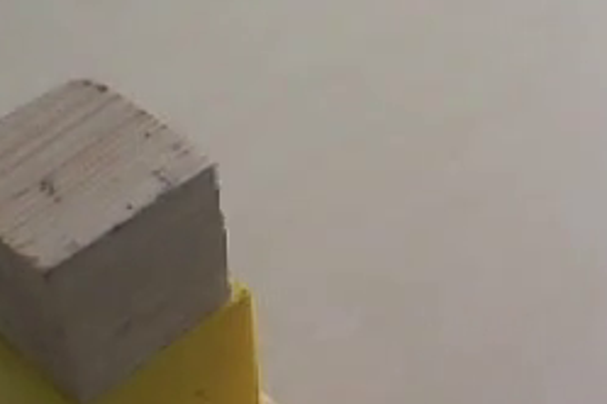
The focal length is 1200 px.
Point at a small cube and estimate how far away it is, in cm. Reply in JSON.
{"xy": [76, 210], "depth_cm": 26.6}
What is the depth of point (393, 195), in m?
0.559
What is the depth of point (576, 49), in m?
0.642
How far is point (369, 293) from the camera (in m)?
0.514
